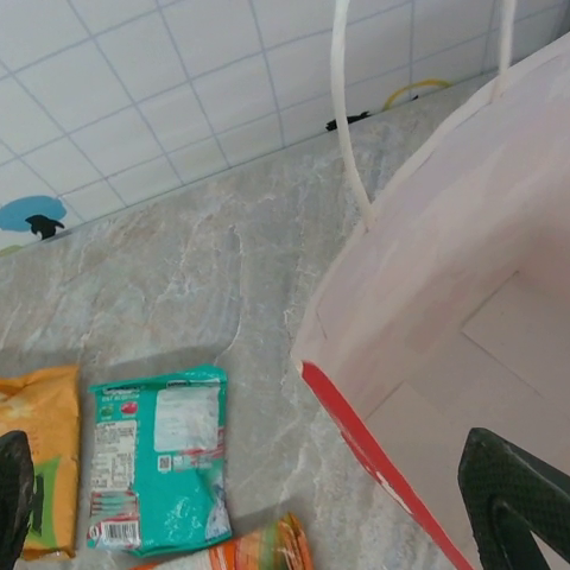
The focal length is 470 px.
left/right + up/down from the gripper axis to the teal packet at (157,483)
7.2 centimetres left, then 24.9 centimetres down
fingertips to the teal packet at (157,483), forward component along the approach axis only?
roughly 20.7 centimetres
